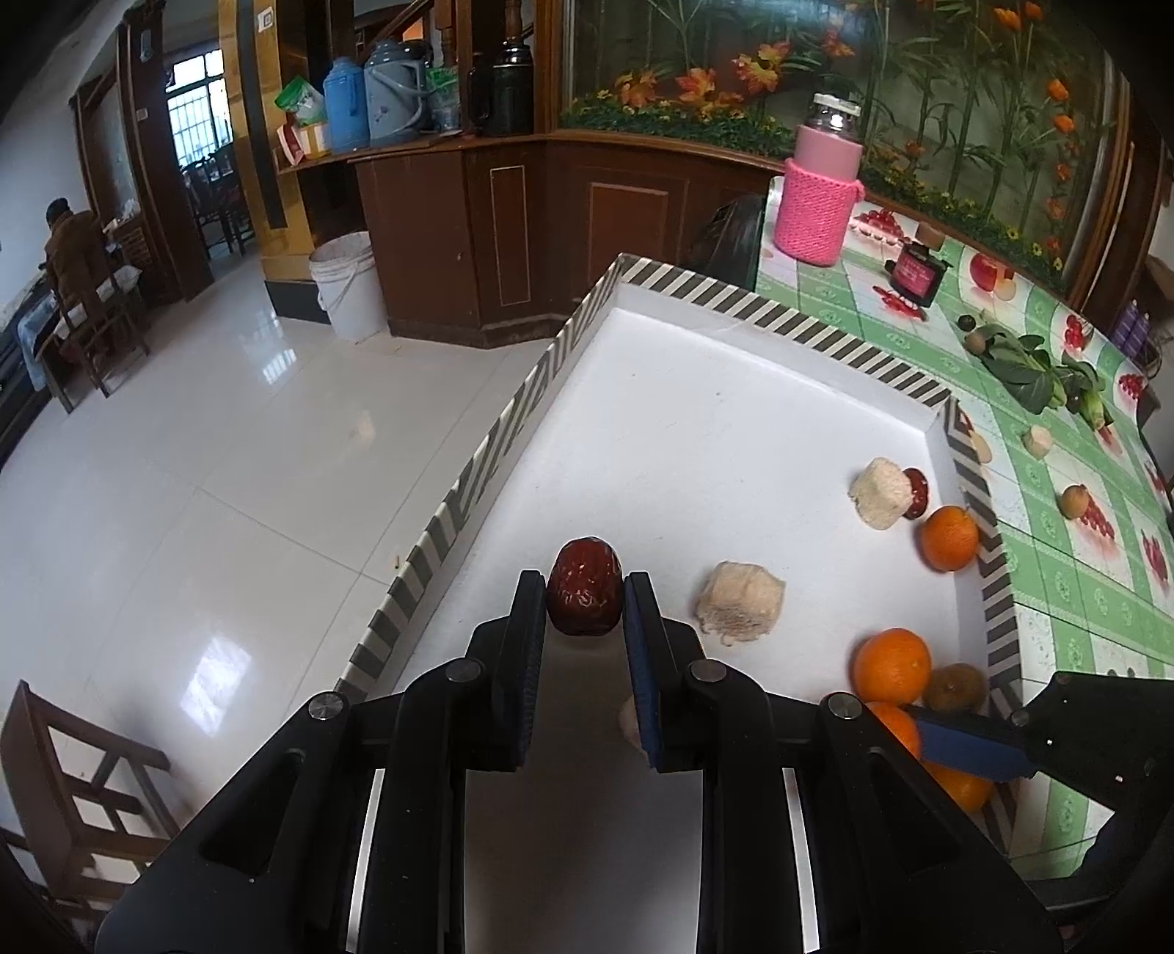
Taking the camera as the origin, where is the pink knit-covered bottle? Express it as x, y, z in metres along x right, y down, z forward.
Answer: (0.230, -0.276, 0.331)
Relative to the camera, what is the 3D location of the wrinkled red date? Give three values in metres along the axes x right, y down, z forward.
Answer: (0.001, 0.032, 0.112)
